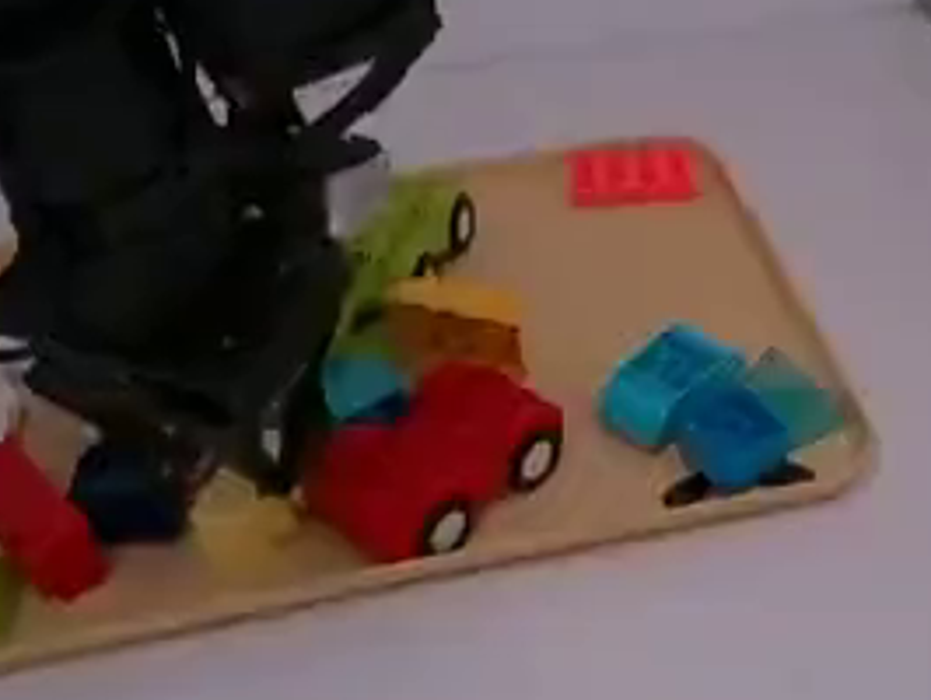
How wide does the hand have to open to take the red car?
Answer:
5.2 cm.
How long is the red car?
Answer:
9.3 cm.
How far is the red car at x=432, y=460 from the wooden tray at x=617, y=281?
Answer:
16.3 cm.
the depth at the red car?
Answer:
52.0 cm.
